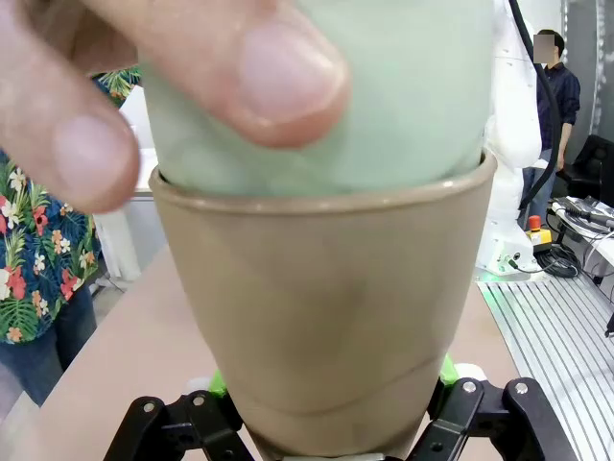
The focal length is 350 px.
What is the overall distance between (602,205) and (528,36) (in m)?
0.825

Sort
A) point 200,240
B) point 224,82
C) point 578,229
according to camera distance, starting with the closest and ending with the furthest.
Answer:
point 224,82
point 200,240
point 578,229

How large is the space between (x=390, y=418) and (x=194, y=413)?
0.056m

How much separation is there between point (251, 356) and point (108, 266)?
246.6 cm

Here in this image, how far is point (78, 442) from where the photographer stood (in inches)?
10.98

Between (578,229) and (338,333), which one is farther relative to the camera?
(578,229)

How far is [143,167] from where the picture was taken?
1289 millimetres

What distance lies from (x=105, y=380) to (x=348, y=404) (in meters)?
0.423

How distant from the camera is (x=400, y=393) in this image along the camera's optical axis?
8.0cm

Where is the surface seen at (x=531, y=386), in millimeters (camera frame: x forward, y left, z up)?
(81, -66, -44)

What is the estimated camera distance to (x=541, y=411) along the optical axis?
70 mm

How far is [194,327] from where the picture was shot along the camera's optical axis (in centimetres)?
47.3

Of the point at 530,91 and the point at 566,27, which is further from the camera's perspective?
the point at 566,27

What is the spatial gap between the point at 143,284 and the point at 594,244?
45.49 inches

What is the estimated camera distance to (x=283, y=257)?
57 mm

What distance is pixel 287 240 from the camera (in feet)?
0.181

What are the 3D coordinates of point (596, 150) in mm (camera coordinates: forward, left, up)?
(2041, -2317, 693)

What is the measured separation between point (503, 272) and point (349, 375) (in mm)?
883

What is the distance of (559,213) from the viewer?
3.147 ft

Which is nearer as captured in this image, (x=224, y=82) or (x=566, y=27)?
(x=224, y=82)

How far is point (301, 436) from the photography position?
86 millimetres

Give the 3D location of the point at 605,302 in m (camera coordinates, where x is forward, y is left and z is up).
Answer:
(0.676, -0.802, -0.176)

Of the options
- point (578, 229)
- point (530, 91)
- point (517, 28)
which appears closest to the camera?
point (517, 28)
